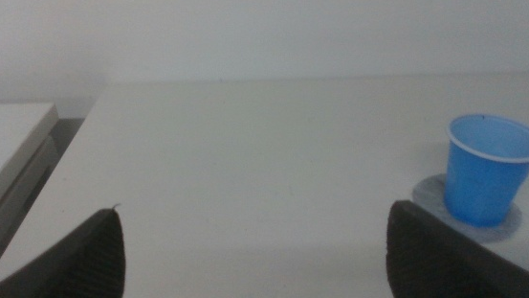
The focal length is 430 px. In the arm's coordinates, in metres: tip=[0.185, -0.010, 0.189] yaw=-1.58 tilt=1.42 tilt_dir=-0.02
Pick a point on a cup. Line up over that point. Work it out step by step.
Cup: at (490, 171)
Where the gripper would land: below the picture
Error right in the picture ~ 0.180 m
Error up in the picture ~ 0.169 m
Picture right, in the arm's axes = (cos(yaw), sin(yaw)) = (cos(-1.58), sin(-1.58)) = (-0.009, -1.000)
Picture up, in the arm's axes = (-sin(yaw), cos(yaw)) = (1.000, -0.009)
Move = error right * picture right + error up * picture up = 0.180 * (-0.009, -1.000) + 0.169 * (1.000, -0.009) = (0.167, -0.182) m
Target = tip + move = (0.185, -0.010) + (0.167, -0.182) = (0.352, -0.192) m
Length of the move = sqrt(0.167**2 + (-0.182)**2) = 0.247 m
Lined up to begin with (within 0.02 m)? 0.247 >= 0.02, so no
